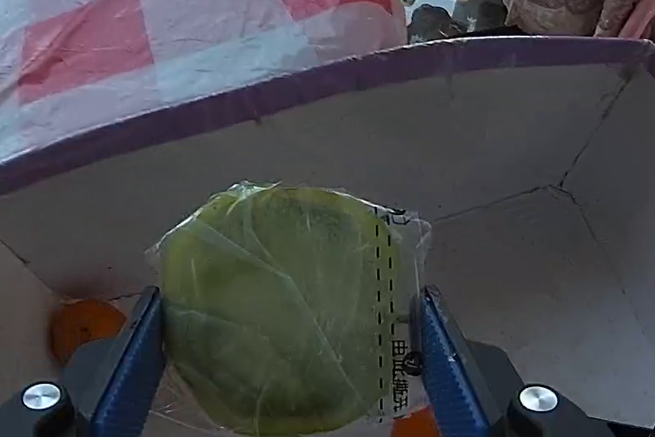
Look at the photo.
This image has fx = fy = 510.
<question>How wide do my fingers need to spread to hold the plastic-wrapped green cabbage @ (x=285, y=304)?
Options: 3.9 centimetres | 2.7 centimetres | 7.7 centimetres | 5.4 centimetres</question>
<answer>5.4 centimetres</answer>
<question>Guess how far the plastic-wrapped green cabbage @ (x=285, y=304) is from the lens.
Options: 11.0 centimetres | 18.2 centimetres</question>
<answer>11.0 centimetres</answer>
